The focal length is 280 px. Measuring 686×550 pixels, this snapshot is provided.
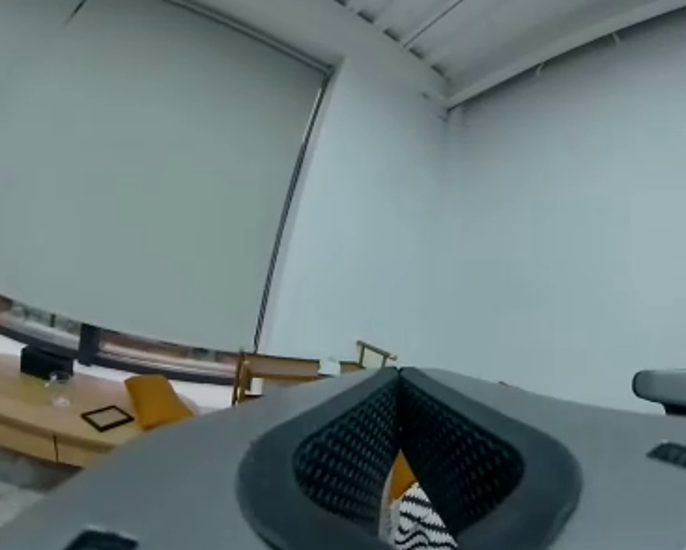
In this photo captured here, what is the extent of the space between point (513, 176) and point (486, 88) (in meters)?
0.78

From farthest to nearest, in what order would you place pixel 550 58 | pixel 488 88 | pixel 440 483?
pixel 488 88 > pixel 550 58 > pixel 440 483

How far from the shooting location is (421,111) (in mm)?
1825

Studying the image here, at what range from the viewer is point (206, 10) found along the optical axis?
1.21 meters

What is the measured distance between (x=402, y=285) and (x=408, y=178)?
0.72m

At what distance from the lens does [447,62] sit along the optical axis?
65.52 inches

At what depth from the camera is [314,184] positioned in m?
1.51

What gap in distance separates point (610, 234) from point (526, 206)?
511mm

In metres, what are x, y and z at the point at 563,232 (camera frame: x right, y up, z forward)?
(1.138, 0.189, 1.185)

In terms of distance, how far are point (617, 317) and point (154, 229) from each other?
87.21 inches

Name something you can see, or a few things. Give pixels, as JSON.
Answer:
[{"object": "wooden table", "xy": [10, 406]}]

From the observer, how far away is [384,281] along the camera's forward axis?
175.5 cm

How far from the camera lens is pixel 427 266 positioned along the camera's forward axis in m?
1.91

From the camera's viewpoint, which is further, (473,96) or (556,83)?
(473,96)

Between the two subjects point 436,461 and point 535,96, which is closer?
point 436,461

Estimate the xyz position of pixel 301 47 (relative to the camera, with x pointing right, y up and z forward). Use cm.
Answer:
(-32.5, 144.6, 150.1)

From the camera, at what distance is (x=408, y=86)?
1751mm

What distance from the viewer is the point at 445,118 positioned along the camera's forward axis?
1.94 meters
